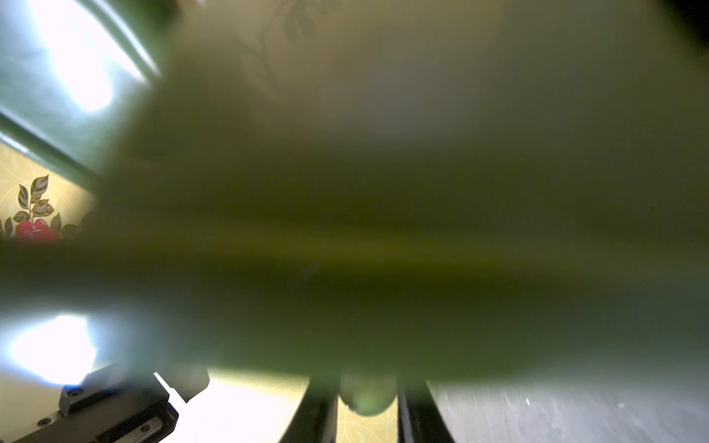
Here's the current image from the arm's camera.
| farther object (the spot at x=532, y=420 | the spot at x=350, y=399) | the spot at x=532, y=420 |
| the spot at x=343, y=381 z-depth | 7.2 cm |
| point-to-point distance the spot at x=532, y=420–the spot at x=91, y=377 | 28.7 cm |
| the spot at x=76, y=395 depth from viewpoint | 15.1 cm |
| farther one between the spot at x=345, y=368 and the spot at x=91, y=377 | the spot at x=91, y=377 |
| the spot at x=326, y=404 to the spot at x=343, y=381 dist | 0.7 cm |
